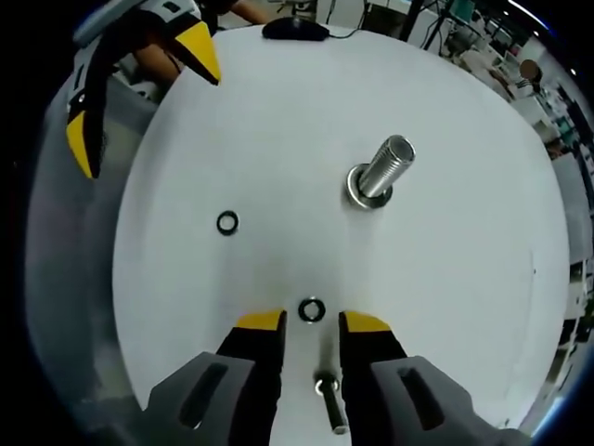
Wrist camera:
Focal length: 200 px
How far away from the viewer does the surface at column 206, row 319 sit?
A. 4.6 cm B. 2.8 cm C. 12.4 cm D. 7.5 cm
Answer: C
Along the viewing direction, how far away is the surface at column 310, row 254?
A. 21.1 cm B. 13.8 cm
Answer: B
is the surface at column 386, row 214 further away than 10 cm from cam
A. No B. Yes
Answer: B
